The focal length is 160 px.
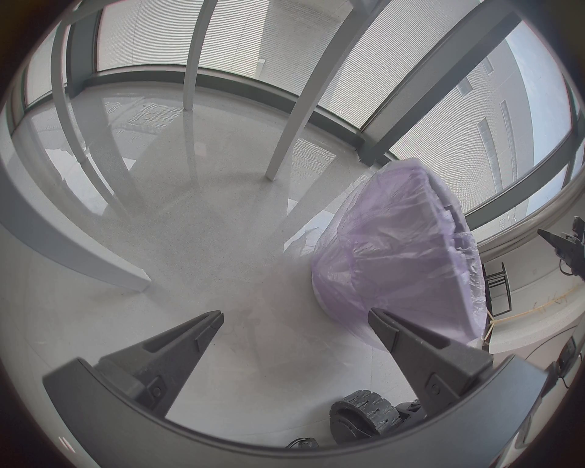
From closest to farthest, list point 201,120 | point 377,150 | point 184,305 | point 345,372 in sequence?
point 184,305 < point 345,372 < point 201,120 < point 377,150

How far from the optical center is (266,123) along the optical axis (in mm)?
443

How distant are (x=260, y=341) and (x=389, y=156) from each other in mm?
887

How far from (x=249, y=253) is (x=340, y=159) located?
479mm

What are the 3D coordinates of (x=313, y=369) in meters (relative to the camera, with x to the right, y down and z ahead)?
(0.038, 0.230, 0.217)

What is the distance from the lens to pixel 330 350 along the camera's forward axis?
247 mm

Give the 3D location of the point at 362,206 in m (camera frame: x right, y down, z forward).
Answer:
(0.075, -0.030, 0.157)

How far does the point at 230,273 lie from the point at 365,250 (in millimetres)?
205

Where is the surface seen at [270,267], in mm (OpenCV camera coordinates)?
(-38, 58, 275)

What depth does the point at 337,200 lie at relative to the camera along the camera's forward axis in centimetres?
42.5

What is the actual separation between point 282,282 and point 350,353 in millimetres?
203

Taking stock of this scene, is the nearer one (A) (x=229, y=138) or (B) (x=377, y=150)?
(A) (x=229, y=138)

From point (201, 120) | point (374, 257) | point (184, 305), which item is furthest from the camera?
point (201, 120)

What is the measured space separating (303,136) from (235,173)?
32.2 centimetres

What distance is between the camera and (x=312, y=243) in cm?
33.5

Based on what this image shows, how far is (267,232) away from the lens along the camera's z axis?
0.301 meters

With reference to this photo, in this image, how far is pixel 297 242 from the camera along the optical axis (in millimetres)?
319

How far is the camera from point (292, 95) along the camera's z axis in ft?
1.629

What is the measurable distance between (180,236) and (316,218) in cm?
28.3

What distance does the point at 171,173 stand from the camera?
26.0 centimetres

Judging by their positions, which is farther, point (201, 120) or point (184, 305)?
point (201, 120)

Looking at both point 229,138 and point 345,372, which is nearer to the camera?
point 345,372

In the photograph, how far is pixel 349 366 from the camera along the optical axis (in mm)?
246
